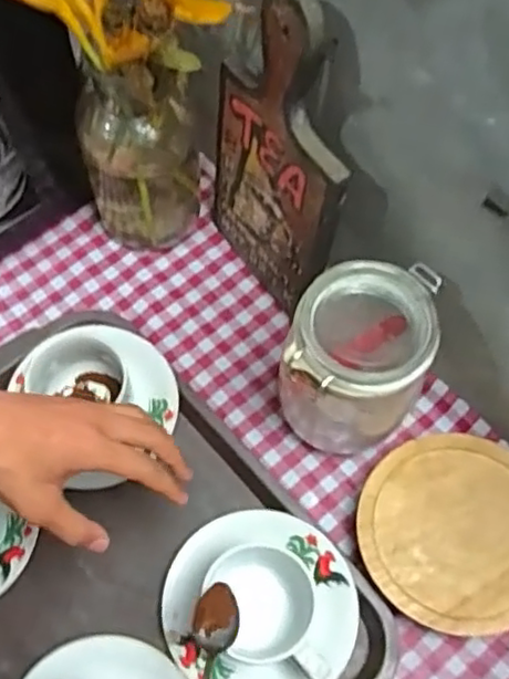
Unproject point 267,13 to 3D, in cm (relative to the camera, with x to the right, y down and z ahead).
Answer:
(0.7, -20.0, 45.4)

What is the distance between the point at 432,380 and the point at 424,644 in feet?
0.715

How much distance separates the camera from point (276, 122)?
505mm

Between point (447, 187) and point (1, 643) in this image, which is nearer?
point (447, 187)

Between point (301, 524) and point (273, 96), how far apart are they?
31.8cm

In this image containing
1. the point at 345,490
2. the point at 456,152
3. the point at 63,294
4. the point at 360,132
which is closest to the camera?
the point at 456,152

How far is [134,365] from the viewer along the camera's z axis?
0.603 metres

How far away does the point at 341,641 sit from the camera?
1.687 feet

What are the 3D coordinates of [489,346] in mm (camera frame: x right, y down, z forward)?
(175, 7, 533)

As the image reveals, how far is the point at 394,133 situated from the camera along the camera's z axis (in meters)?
0.478

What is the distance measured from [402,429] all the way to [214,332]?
19.1 cm

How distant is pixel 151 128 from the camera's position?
0.563 m

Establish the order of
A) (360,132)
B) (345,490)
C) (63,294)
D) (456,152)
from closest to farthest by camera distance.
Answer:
(456,152)
(360,132)
(345,490)
(63,294)

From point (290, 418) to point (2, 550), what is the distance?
0.261 metres

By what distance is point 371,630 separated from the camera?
0.523 m

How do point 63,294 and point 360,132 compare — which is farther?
point 63,294

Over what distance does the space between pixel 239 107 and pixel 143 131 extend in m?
0.081

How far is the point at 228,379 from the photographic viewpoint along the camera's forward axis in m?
0.627

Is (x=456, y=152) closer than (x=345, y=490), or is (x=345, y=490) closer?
(x=456, y=152)

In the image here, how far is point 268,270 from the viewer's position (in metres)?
0.638

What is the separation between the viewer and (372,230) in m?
0.540

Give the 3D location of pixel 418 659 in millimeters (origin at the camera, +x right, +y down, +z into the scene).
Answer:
(126, 246, 523)

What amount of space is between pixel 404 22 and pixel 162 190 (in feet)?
1.058
